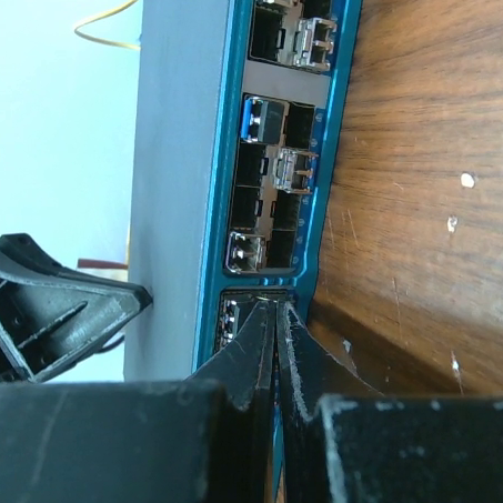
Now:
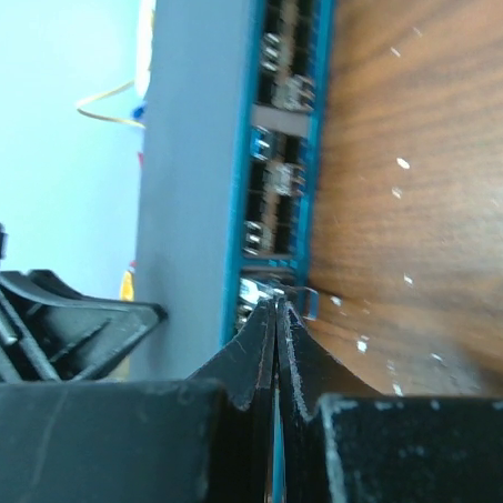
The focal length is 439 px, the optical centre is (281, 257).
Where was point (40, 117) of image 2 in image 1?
[34, 38]
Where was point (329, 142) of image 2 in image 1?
[353, 118]
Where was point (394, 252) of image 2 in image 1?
[437, 312]
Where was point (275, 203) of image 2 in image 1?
[273, 201]
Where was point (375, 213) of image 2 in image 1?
[413, 243]
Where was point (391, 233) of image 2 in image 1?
[435, 282]
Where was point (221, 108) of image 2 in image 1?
[205, 58]
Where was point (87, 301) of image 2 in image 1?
[62, 279]
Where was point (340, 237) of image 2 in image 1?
[359, 258]
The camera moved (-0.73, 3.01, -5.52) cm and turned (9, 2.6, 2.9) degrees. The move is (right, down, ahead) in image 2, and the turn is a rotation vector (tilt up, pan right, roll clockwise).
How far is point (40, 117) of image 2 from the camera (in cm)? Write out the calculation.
Match in image 1: (34, 38)
Lens distortion: small
Without the rotation = (34, 38) rotated by (-9, -2.6, -2.9) degrees = (14, 126)
Shift in x = 14 - 40 = -26 px
Pixels from centre = 14 - 281 = -267 px
Depth = (focal length * move right - pixels from centre * move ahead) / shift = (439 * (-0.73) - (-267) * (-5.52)) / (-26) = (-320.47 - 1473.84) / (-26) = -1794.31 / (-26) = 69.0 cm
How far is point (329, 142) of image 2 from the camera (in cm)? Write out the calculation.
Match in image 1: (353, 118)
Lens distortion: small
Without the rotation = (353, 118) rotated by (-9, -2.6, -2.9) degrees = (325, 189)
Shift in y = 189 - 142 = 47 px
Pixels from centre = 189 - 257 = -68 px
Depth = (focal length * move down - pixels from centre * move ahead) / shift = (439 * 3.01 - (-68) * (-5.52)) / 47 = (1321.39 - 375.36) / 47 = 946.03 / 47 = 20.1 cm
